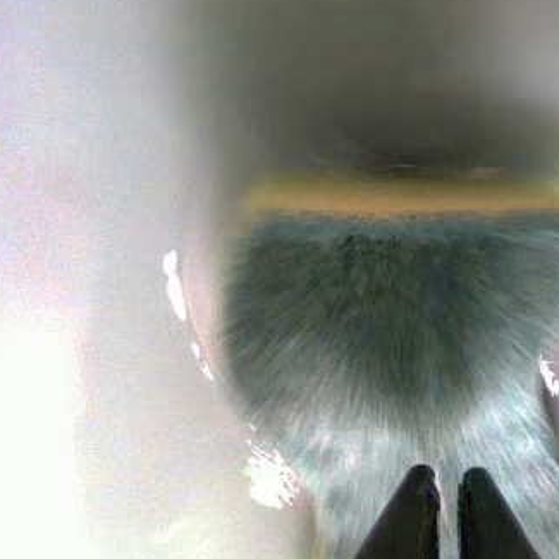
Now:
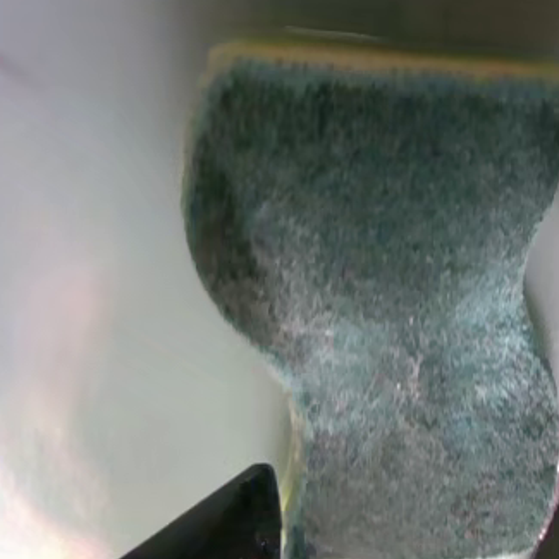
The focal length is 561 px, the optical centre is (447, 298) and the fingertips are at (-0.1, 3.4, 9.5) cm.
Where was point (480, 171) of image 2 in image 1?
[493, 300]
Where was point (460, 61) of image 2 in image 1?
[472, 201]
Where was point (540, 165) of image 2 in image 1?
[551, 293]
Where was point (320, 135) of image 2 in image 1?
[345, 278]
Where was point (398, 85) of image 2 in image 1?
[416, 233]
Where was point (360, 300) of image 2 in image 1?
[383, 414]
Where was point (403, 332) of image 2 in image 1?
[423, 439]
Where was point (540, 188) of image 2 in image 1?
[552, 312]
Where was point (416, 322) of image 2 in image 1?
[435, 431]
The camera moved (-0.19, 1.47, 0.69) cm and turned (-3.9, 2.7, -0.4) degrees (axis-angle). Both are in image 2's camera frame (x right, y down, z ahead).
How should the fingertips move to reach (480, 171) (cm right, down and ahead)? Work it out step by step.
Same point in image 1: (493, 300)
Lens distortion: small
Without the rotation = (493, 300) rotated by (3.9, -2.7, 0.4) degrees = (467, 262)
Disparity in y = 262 - 171 = 91 px
Pixels from centre = 262 - 298 = -36 px
Depth = (focal length * move down - pixels from centre * move ahead) / disparity = (561 * 1.47 - (-36) * 0.69) / 91 = (824.67 - (-24.84)) / 91 = 849.51 / 91 = 9.3 cm
Right of the camera = (x - centre x) * depth / focal length = (480 - 447) * 9.3 / 561 = 0.5 cm
Down from the camera = (y - centre y) * depth / focal length = (171 - 298) * 9.3 / 561 = -2.1 cm
Offset = (right, down, depth) - fingertips = (0.5, -2.1, 9.3) - (-0.1, 3.4, 9.5) = (0.6, -5.5, -0.2) cm
Between the fingers? no
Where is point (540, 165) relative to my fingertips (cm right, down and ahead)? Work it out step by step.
Same point in image 1: (551, 293)
Lens distortion: small
Without the rotation = (551, 293) rotated by (3.9, -2.7, 0.4) degrees = (524, 256)
Disparity in y = 256 - 165 = 91 px
Pixels from centre = 256 - 298 = -42 px
Depth = (focal length * move down - pixels from centre * move ahead) / disparity = (561 * 1.47 - (-42) * 0.69) / 91 = (824.67 - (-28.98)) / 91 = 853.65 / 91 = 9.4 cm
Right of the camera = (x - centre x) * depth / focal length = (540 - 447) * 9.4 / 561 = 1.6 cm
Down from the camera = (y - centre y) * depth / focal length = (165 - 298) * 9.4 / 561 = -2.2 cm
Offset = (right, down, depth) - fingertips = (1.6, -2.2, 9.4) - (-0.1, 3.4, 9.5) = (1.7, -5.6, -0.1) cm
Between the fingers? no
